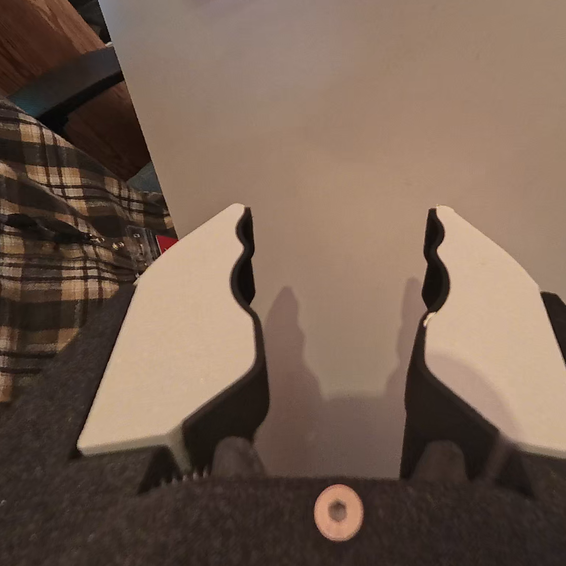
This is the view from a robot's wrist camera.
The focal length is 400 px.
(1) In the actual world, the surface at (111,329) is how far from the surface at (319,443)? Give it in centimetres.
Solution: around 13.9 centimetres
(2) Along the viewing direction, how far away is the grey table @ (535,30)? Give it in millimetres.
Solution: around 241 millimetres
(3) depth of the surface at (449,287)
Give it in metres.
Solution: around 0.087 metres
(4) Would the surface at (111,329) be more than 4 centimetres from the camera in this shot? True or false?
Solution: true
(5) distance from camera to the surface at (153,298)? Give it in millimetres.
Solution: around 93 millimetres
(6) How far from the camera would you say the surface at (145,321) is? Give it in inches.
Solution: around 3.4 inches
